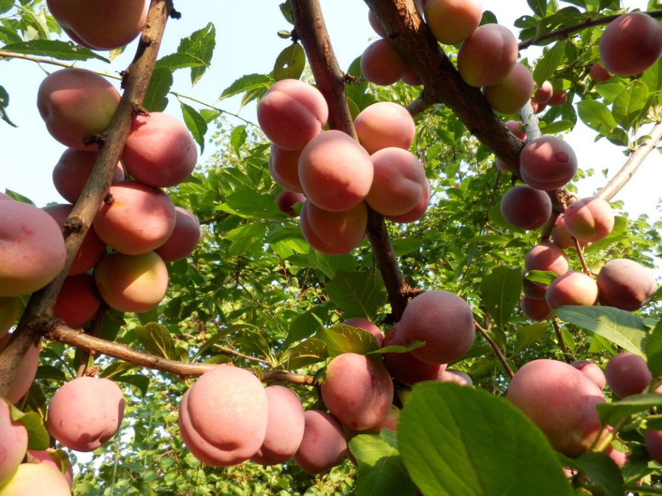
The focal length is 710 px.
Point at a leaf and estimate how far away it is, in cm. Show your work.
Pixel: (608, 325)
Edge pixels: (557, 308), (645, 337)
Apparent span = √((645 − 557)² + (337 − 308)²) = 93 px
Physical span ≈ 5.0 cm
Distance from the camera = focal length × physical span / apparent span = 710 × 5.0 / 93 = 38.2 cm
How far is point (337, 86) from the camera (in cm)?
50.4
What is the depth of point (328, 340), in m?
0.455
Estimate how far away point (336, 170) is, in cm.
45.5
